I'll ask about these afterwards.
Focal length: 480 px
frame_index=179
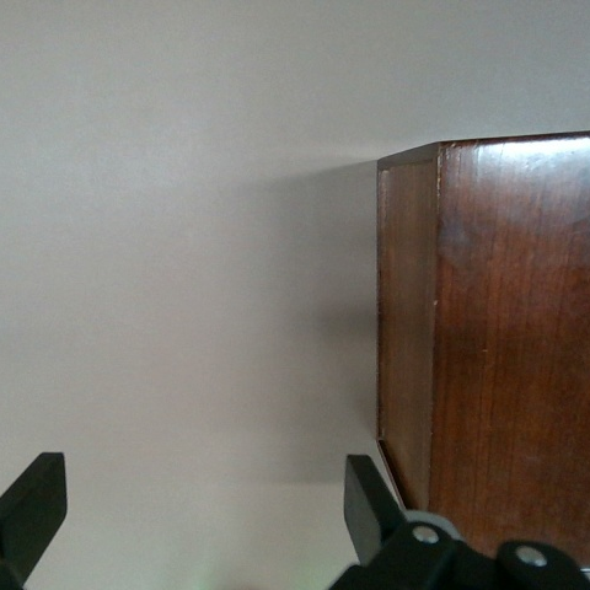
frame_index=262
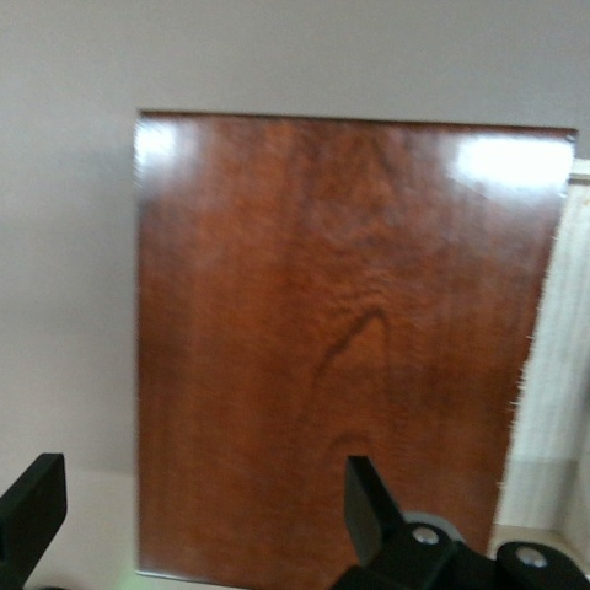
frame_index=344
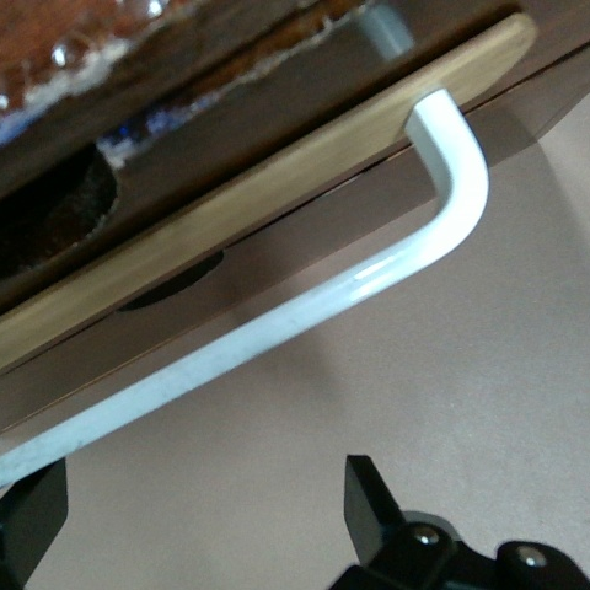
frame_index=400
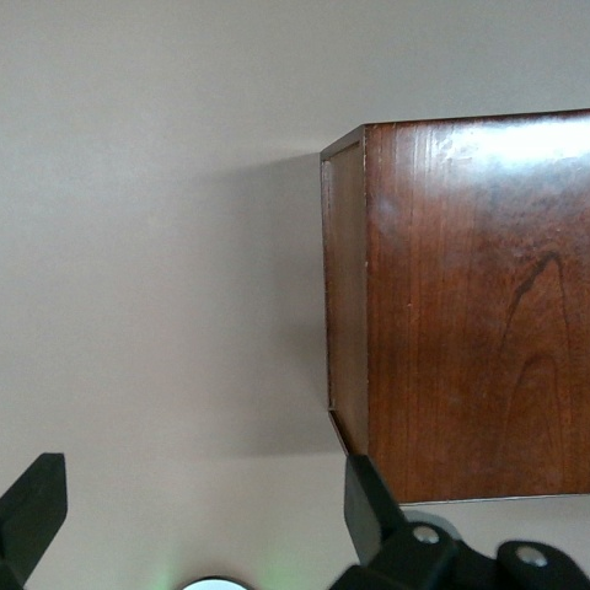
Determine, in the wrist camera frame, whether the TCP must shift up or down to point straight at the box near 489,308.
Camera frame says up.
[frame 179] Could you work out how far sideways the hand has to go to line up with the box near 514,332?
Probably 215 mm right.
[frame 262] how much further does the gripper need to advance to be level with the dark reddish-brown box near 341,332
148 mm ahead.
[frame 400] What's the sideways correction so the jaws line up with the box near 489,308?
It's 229 mm right.
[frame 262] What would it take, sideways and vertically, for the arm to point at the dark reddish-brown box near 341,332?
Correction is 79 mm right and 28 mm up.
